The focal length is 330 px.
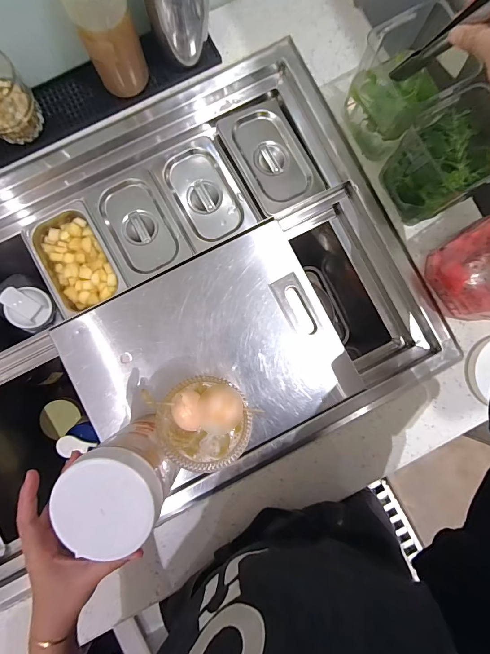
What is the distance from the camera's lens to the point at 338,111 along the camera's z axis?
1.568ft

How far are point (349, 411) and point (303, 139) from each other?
0.406 meters

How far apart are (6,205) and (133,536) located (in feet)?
1.617

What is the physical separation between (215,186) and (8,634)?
0.667 metres

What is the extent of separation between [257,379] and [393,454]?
212 millimetres

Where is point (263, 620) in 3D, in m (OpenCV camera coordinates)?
(0.013, 0.211, 0.240)

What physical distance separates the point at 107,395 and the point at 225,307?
0.198m

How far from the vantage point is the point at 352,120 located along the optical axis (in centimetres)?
48.0

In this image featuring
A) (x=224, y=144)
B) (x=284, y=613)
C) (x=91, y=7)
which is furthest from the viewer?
(x=224, y=144)

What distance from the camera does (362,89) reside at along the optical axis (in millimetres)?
424

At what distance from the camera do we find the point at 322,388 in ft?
1.501

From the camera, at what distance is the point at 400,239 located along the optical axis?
0.477m

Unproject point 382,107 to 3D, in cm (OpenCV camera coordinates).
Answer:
(17.4, -27.7, 42.0)

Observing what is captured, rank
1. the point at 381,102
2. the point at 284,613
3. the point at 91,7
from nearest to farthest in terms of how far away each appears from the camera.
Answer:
the point at 284,613
the point at 91,7
the point at 381,102

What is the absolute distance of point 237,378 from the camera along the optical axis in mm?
458

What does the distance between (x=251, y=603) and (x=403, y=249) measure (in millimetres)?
450

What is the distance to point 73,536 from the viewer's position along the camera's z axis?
0.287 m

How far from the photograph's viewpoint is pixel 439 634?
184mm

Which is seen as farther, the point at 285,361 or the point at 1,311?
the point at 1,311

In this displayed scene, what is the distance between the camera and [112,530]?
0.286m

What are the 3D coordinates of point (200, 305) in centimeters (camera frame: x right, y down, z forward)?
(-6.1, -3.0, 46.4)
